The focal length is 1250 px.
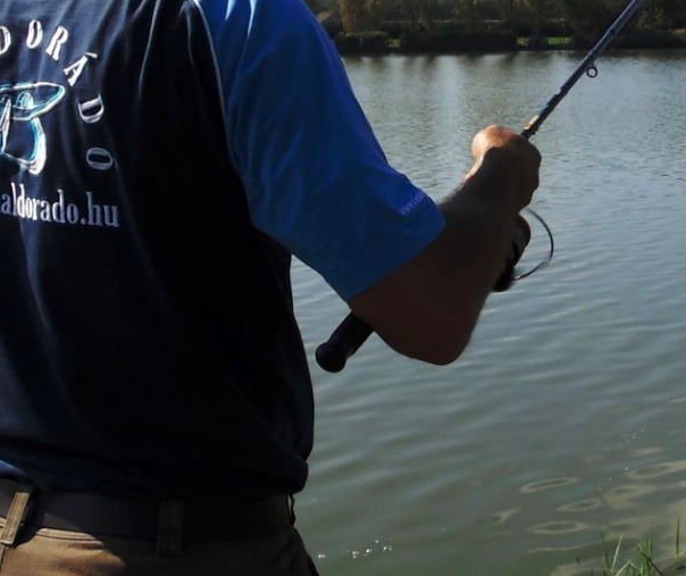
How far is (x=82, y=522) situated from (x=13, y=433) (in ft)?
0.58

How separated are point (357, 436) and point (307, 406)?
19.3 ft

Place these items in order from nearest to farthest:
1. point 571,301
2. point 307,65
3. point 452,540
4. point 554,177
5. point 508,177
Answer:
point 307,65 → point 508,177 → point 452,540 → point 571,301 → point 554,177

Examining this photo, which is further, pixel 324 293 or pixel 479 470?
pixel 324 293

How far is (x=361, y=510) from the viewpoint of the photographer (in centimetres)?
675

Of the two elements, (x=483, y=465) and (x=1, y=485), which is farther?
(x=483, y=465)

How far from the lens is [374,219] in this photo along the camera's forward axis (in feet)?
5.45

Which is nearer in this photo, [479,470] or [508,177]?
[508,177]

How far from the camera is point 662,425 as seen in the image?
786cm

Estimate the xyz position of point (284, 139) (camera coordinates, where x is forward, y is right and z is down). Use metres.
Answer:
(1.62, -0.08, -0.20)

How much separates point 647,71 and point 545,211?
35.5 m

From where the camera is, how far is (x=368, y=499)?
6.88 m

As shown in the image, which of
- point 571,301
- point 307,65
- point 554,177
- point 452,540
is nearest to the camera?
point 307,65

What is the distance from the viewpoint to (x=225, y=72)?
5.36ft

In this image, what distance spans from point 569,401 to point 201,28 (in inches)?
277

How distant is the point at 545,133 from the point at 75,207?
2382 centimetres

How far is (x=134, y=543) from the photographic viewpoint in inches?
69.8

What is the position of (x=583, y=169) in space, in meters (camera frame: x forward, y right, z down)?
(20.06, 3.85, -1.90)

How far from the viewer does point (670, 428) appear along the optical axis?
25.6 ft

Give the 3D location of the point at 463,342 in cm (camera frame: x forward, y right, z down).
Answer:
(180, 17, 8)

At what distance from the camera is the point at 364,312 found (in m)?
1.76

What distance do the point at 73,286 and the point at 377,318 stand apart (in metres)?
0.43

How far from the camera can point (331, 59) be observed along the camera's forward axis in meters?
1.67
